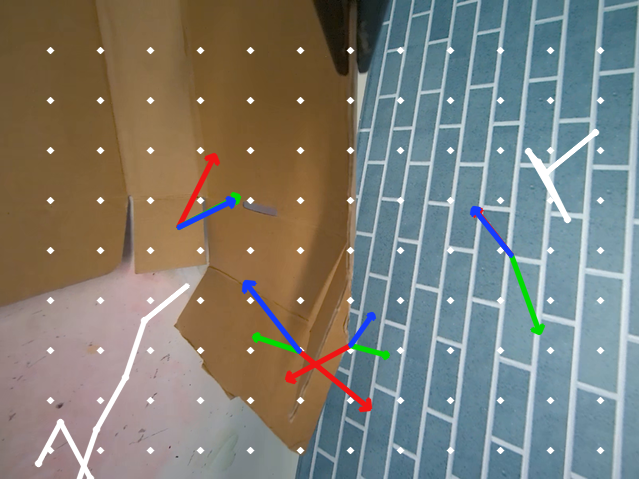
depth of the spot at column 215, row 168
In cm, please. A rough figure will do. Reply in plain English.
Around 19 cm.
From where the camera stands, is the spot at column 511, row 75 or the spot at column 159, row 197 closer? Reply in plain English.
Should be the spot at column 159, row 197.
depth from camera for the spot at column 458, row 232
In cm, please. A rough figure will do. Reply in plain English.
About 39 cm from the camera.
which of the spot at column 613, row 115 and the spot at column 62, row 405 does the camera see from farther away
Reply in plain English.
I think the spot at column 613, row 115.
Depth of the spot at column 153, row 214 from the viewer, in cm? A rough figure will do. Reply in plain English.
Roughly 21 cm from the viewpoint.
